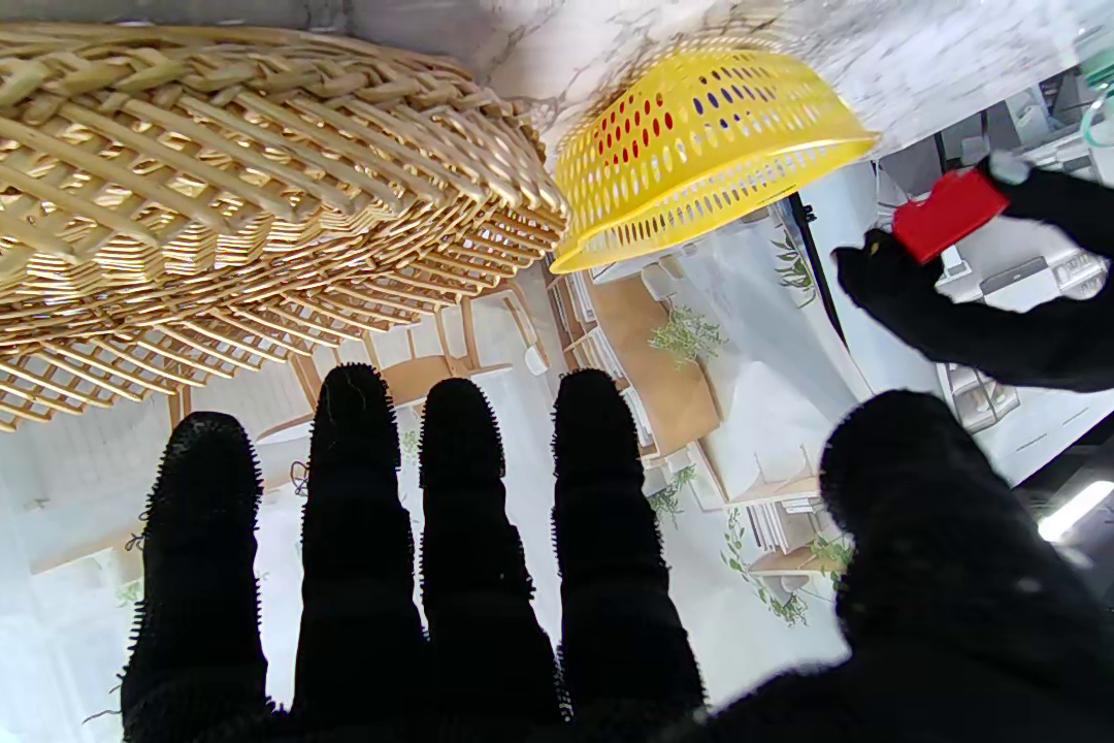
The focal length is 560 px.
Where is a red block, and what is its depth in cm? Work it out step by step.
Position in the image: (947, 215)
Edges: (932, 189), (964, 237)
Span in the image = sqrt((964 - 932)^2 + (237 - 189)^2) = 58 px
Real span: about 2.4 cm
Distance = focal length * real span / span in the image = 560 * 2.4 / 58 = 23.2 cm
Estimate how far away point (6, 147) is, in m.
0.119
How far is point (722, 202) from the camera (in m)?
0.401
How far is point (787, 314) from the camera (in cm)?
116.4
